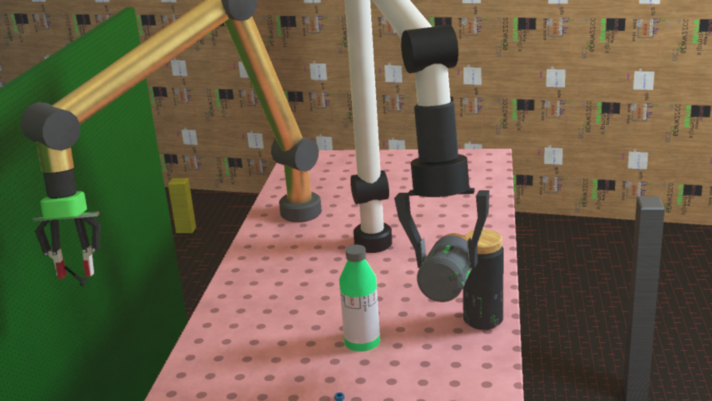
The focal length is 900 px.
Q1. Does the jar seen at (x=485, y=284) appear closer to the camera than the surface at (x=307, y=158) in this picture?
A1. Yep.

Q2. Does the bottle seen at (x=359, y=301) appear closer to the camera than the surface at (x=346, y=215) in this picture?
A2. Yep.

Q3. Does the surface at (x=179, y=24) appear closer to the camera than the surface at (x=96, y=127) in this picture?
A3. Yep.

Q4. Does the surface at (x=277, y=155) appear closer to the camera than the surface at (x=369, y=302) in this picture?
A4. Nope.

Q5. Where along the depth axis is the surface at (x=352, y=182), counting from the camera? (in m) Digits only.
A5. 1.64

